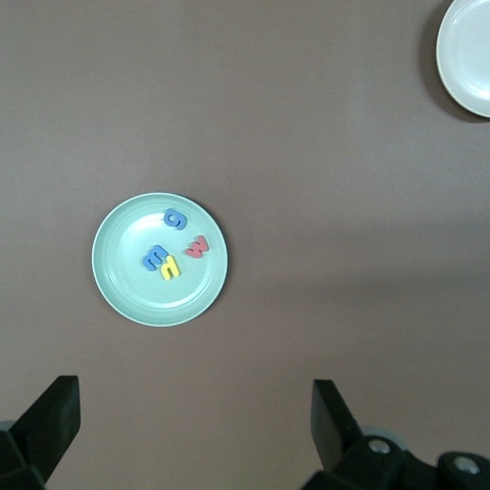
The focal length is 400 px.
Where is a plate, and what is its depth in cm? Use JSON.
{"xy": [160, 250], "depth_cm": 59.8}
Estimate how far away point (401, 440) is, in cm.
65.0
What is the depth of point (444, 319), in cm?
62.6
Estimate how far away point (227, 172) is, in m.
0.59
